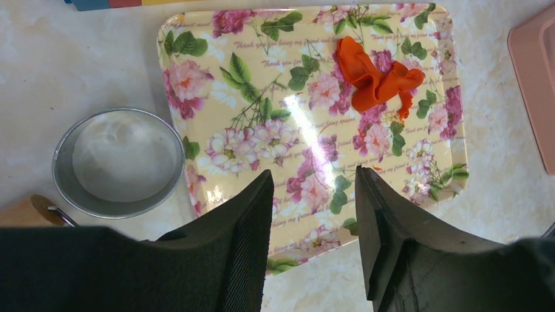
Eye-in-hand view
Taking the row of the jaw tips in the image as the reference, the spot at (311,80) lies above it.
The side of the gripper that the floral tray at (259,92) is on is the left.
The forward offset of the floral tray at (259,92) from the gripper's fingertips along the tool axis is 4.6 in.
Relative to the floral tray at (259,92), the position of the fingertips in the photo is lower.
